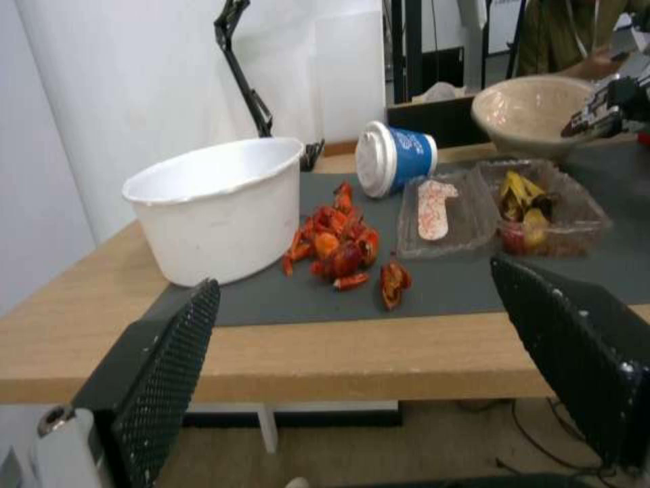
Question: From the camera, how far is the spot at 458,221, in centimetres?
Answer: Approximately 39.3 cm.

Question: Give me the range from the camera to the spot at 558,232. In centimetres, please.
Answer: Around 31.7 cm.

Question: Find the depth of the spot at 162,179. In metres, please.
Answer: I'd estimate 0.459 m.

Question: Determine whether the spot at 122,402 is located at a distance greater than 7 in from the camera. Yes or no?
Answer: No.

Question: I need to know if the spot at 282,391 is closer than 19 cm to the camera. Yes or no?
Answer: No.

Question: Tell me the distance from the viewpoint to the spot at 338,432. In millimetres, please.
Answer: The spot at 338,432 sits about 1216 mm away.

